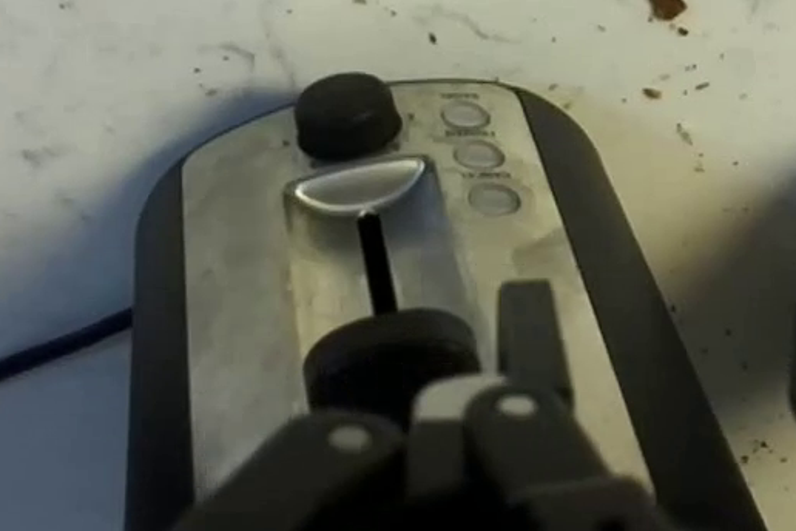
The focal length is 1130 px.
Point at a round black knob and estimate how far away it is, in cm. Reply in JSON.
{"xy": [343, 111], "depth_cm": 30.4}
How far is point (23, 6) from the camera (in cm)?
31.7
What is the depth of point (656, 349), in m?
0.266
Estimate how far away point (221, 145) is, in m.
0.330
